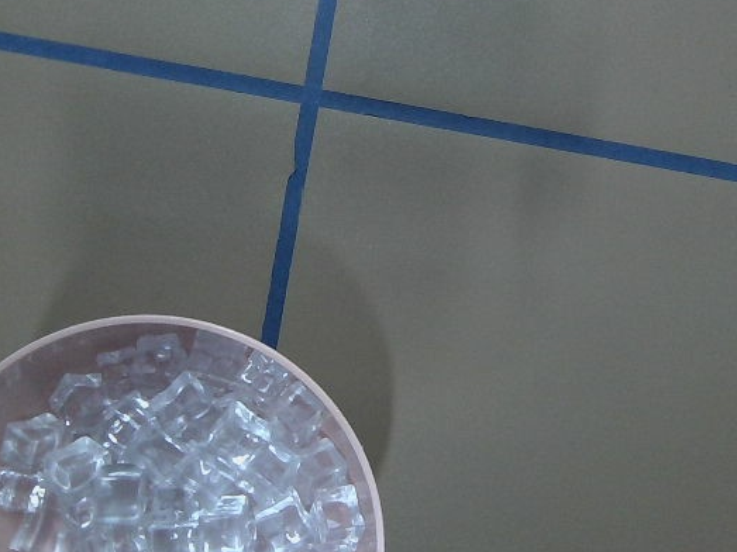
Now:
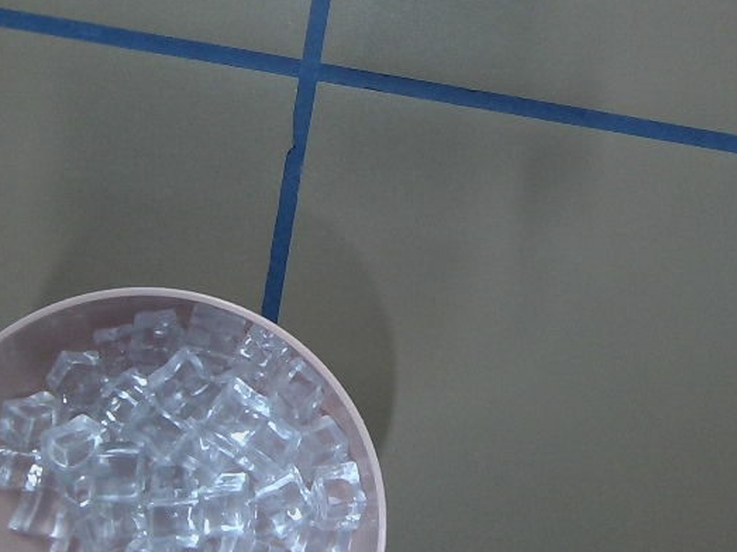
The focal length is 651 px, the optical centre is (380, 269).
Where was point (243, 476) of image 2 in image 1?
[242, 499]
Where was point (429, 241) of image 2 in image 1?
[427, 265]
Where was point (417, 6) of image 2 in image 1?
[417, 34]
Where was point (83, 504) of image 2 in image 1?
[85, 526]
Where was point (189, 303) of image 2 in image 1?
[191, 329]
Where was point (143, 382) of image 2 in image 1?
[145, 405]
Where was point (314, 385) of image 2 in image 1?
[314, 408]
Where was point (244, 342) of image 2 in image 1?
[245, 368]
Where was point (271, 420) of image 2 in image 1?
[271, 444]
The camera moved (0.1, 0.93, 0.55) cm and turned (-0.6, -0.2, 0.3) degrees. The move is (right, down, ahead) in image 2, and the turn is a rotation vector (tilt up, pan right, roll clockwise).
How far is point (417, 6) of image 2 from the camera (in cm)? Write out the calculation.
Same point in image 1: (417, 34)
Lens distortion: small
With the camera's turn undone = (417, 34) rotated by (0.6, 0.2, -0.3) degrees = (418, 26)
Disparity in y = 26 - 6 = 20 px
Pixels from centre = 26 - 269 = -243 px
Depth = (focal length · move down - pixels from centre · move ahead) / disparity = (651 · 0.93 - (-243) · 0.55) / 20 = (605.43 - (-133.65)) / 20 = 739.08 / 20 = 37.0 cm
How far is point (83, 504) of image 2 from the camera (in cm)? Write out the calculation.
Same point in image 1: (85, 526)
Lens distortion: small
With the camera's turn undone = (85, 526) rotated by (0.6, 0.2, -0.3) degrees = (90, 519)
Disparity in y = 519 - 504 = 15 px
Pixels from centre = 519 - 269 = 250 px
Depth = (focal length · move down - pixels from centre · move ahead) / disparity = (651 · 0.93 - 250 · 0.55) / 15 = (605.43 - 137.5) / 15 = 467.93 / 15 = 31.2 cm
